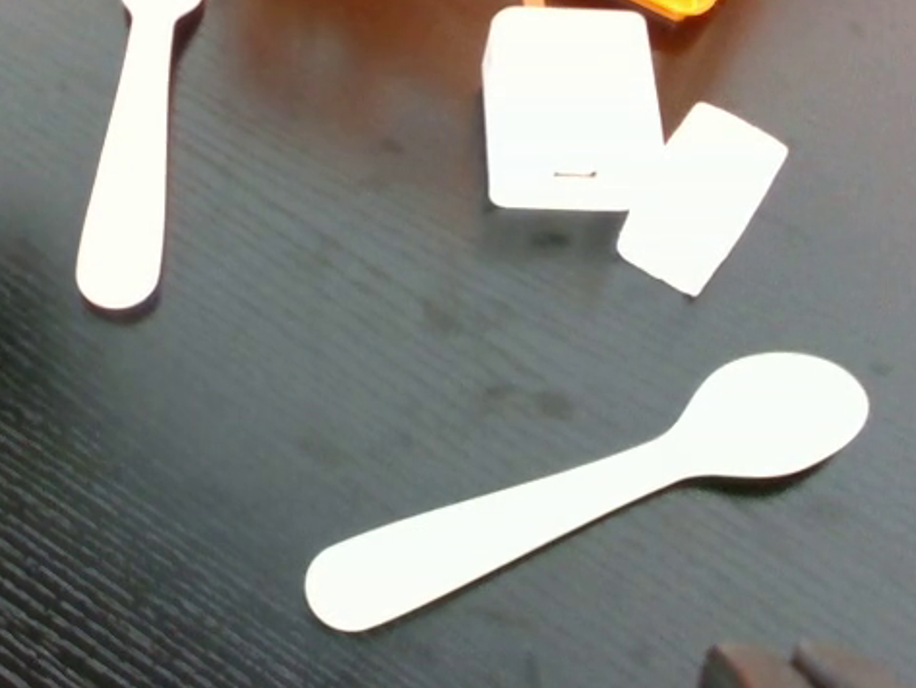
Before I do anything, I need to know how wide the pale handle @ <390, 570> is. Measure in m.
0.019 m
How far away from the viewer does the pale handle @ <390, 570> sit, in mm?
293 mm
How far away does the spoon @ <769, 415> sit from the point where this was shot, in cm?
31.8 cm
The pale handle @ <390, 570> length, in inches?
4.1 in
